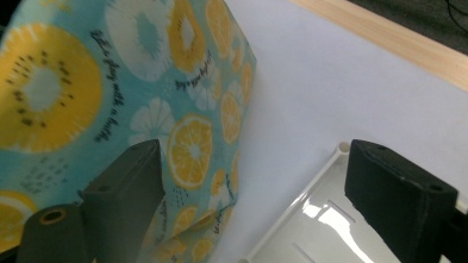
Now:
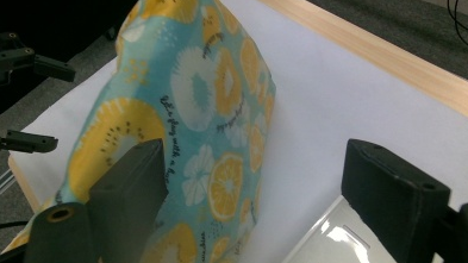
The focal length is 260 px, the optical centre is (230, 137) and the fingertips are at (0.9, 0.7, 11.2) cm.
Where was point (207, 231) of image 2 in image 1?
[169, 198]
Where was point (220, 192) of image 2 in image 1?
[184, 157]
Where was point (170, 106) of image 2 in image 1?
[107, 45]
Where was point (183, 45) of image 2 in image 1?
out of view
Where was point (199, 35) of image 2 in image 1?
out of view
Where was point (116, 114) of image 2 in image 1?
[28, 42]
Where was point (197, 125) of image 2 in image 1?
[145, 73]
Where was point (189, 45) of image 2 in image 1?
out of view
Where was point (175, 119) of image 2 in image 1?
[114, 61]
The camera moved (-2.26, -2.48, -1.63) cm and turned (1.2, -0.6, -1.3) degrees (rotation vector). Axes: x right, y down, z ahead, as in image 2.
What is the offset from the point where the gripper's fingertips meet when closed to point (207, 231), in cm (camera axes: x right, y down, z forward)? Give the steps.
In image 1: (169, 198)
Lens distortion: small
With the camera's turn undone = (169, 198) rotated by (-1.2, 0.6, 1.3) degrees = (170, 202)
Shift in x = 170 - 207 = -37 px
Pixels from centre = 170 - 230 = -60 px
Depth = (focal length · move right - pixels from centre · move ahead) / shift = (260 · (-2.26) - (-60) · (-1.63)) / (-37) = (-587.6 - 97.8) / (-37) = -685.4 / (-37) = 18.5 cm
Right of the camera = (x - centre x) · depth / focal length = (207 - 230) · 18.5 / 260 = -1.6 cm
Down from the camera = (y - centre y) · depth / focal length = (231 - 137) · 18.5 / 260 = 6.7 cm
From the fingertips = (right, down, depth) - fingertips = (-1.6, 6.7, 18.5) - (0.9, 0.7, 11.2) = (-2.5, 6.0, 7.3) cm
Between the fingers? no
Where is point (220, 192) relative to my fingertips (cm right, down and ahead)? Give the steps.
In image 1: (184, 157)
Lens distortion: small
With the camera's turn undone = (184, 157) rotated by (-1.2, 0.6, 1.3) degrees = (186, 161)
Shift in x = 186 - 220 = -34 px
Pixels from centre = 186 - 230 = -44 px
Depth = (focal length · move right - pixels from centre · move ahead) / shift = (260 · (-2.26) - (-44) · (-1.63)) / (-34) = (-587.6 - 71.72) / (-34) = -659.32 / (-34) = 19.4 cm
Right of the camera = (x - centre x) · depth / focal length = (220 - 230) · 19.4 / 260 = -0.7 cm
Down from the camera = (y - centre y) · depth / focal length = (192 - 137) · 19.4 / 260 = 4.1 cm
From the fingertips = (right, down, depth) - fingertips = (-0.7, 4.1, 19.4) - (0.9, 0.7, 11.2) = (-1.6, 3.4, 8.2) cm
Between the fingers? no
